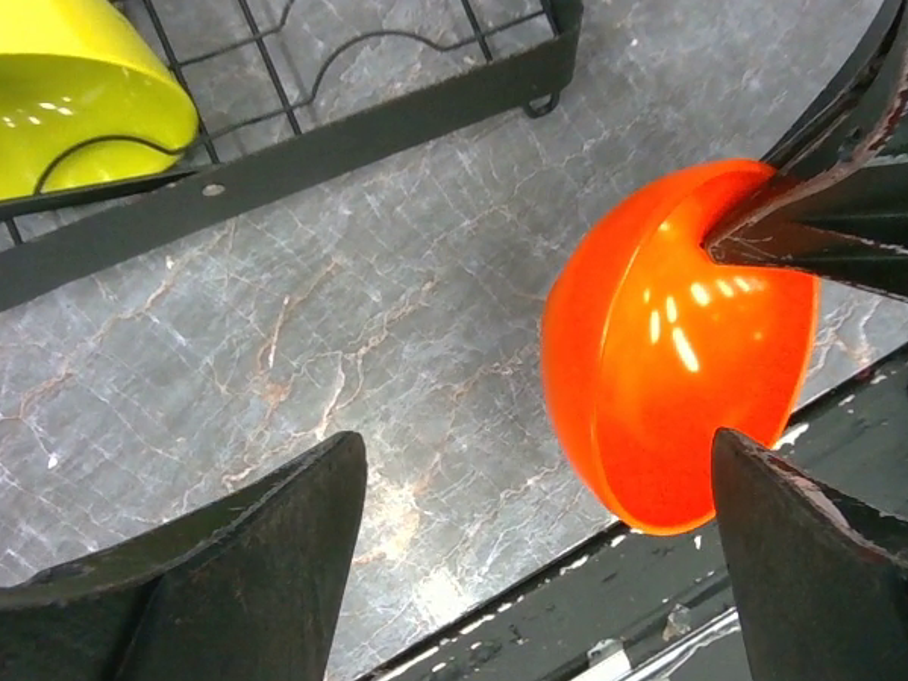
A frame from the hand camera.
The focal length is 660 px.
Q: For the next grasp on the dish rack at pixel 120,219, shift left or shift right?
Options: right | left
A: left
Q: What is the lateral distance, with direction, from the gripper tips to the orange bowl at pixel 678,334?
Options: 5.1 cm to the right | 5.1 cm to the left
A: 5.1 cm to the right
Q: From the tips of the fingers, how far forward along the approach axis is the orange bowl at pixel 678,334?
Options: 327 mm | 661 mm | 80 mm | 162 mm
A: 80 mm
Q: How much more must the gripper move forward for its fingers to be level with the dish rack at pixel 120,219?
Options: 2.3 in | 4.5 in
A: 4.5 in
